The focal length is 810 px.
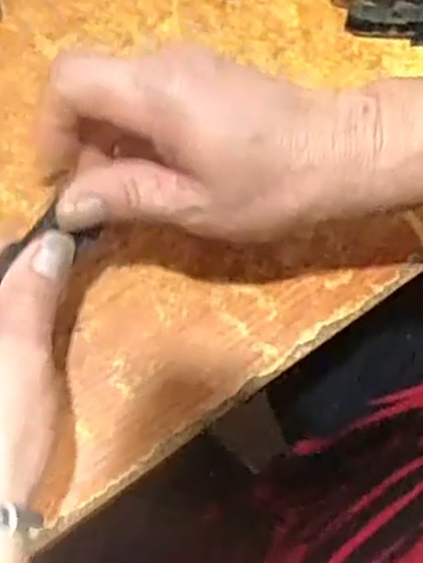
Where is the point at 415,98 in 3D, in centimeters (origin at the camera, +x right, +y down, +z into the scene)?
(7.3, -6.5, 30.3)

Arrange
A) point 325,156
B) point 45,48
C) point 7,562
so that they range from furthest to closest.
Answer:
1. point 45,48
2. point 325,156
3. point 7,562

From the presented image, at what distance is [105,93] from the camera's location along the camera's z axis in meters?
0.295

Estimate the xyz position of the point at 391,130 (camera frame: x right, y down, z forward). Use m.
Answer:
(0.063, -0.053, 0.298)

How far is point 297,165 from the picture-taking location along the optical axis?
293 mm

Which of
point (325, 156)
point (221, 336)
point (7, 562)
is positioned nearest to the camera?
point (7, 562)

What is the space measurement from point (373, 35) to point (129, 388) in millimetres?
214

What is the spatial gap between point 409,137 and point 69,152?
0.127 m

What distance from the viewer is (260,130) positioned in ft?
0.950

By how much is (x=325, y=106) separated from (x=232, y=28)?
136 millimetres

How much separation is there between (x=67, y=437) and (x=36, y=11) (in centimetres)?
21.7

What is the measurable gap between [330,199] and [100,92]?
0.299 feet

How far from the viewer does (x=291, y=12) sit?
422 millimetres

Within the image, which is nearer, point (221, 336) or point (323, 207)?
point (323, 207)

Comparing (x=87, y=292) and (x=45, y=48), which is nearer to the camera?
(x=87, y=292)

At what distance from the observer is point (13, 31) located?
0.409m

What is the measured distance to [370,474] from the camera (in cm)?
42.9

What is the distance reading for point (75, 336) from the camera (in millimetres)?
359

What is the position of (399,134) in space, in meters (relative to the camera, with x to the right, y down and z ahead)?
(0.066, -0.051, 0.296)

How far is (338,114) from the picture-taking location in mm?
300

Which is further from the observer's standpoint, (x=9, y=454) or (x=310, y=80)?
(x=310, y=80)

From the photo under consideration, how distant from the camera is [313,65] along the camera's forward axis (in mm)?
414

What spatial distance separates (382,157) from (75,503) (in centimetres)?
18.7
